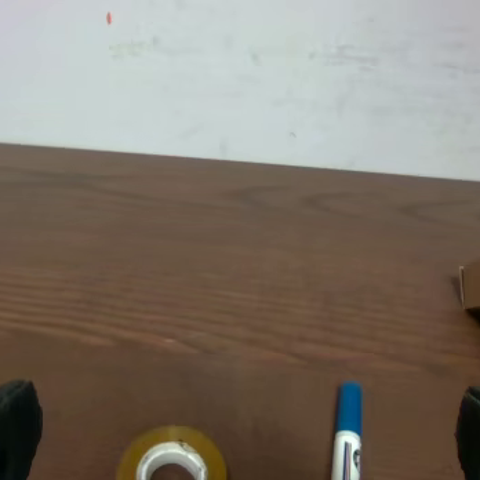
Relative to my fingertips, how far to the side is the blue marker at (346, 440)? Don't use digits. six centimetres right
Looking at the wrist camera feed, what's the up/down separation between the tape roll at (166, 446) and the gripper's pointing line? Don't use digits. thirteen centimetres down
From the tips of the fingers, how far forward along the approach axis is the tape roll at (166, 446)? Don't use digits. ten centimetres
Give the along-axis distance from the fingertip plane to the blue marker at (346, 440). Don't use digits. eleven centimetres
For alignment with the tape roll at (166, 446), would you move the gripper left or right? left
